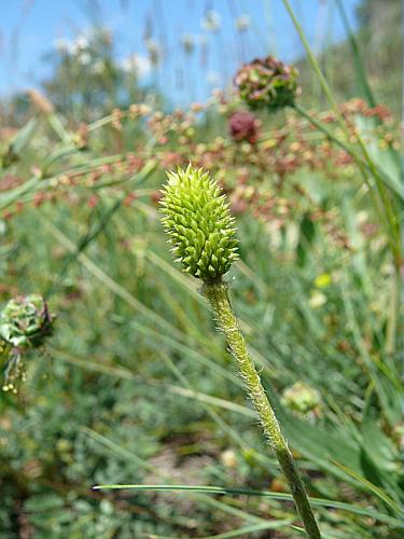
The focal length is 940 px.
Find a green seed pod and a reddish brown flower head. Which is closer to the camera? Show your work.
Green seed pod: at (198, 223), depth ≈ 12.2 cm
Reddish brown flower head: at (267, 83), depth ≈ 18.8 cm
Depths: 12.2 < 18.8
Answer: green seed pod
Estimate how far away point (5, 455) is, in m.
0.223
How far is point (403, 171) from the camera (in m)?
0.226
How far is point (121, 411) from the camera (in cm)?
24.3
